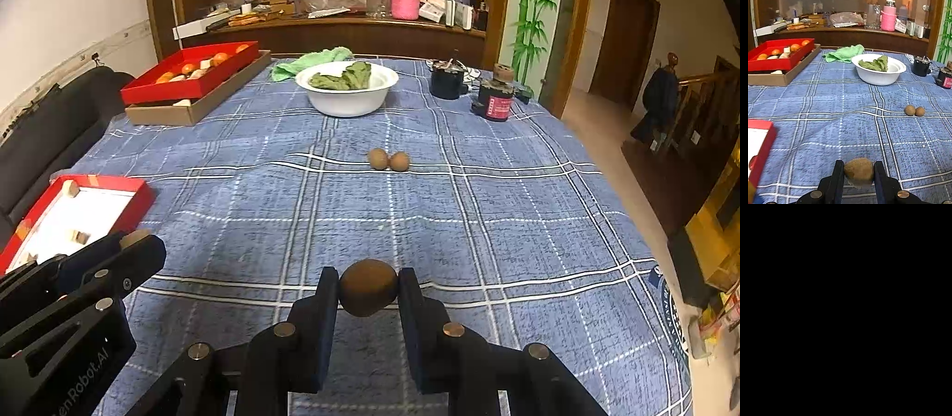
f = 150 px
So how far away from us is the point at (918, 138) in this picture? Round it.
=> 0.25m.
Distance from camera: which is greater, the point at (763, 163) or the brown fruit @ (859, 171)?
=> The point at (763, 163).
Find the real distance, not the image one, between the brown fruit @ (859, 171) and the point at (918, 138). Round it.
=> 0.19m.
Tell me the distance between the camera and the point at (851, 79). Round it.
=> 0.43m.
